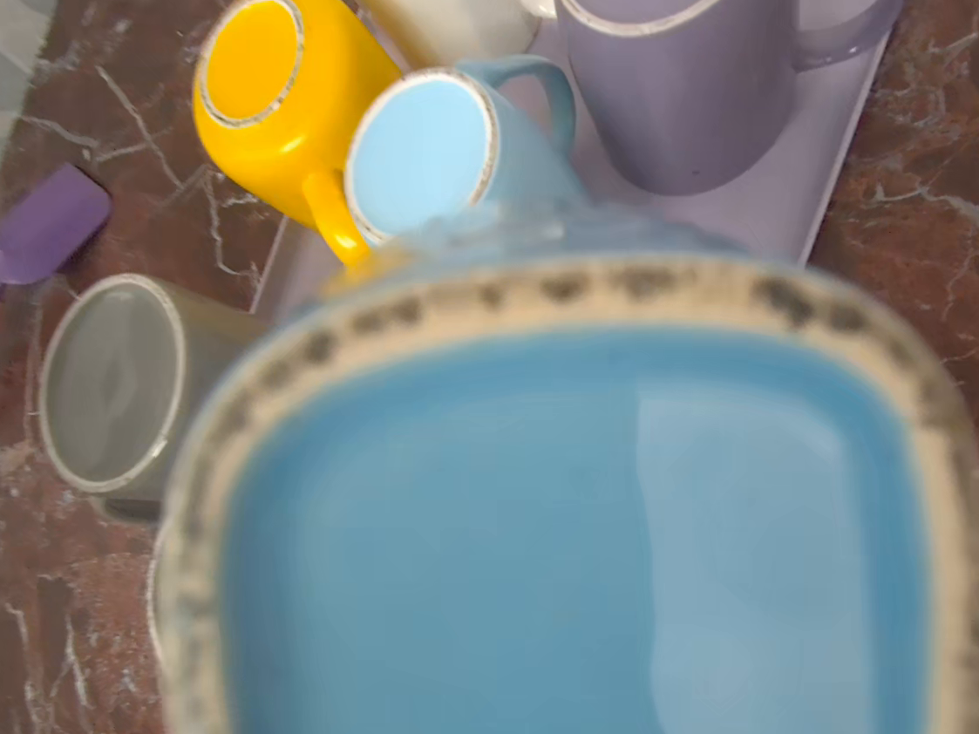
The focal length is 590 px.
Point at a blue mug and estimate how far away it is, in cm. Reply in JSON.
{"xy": [450, 151], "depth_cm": 18.6}
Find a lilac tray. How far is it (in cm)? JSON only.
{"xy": [764, 209], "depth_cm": 25.5}
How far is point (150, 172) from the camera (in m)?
0.40
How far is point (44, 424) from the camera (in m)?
0.22
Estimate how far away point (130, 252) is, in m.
0.39
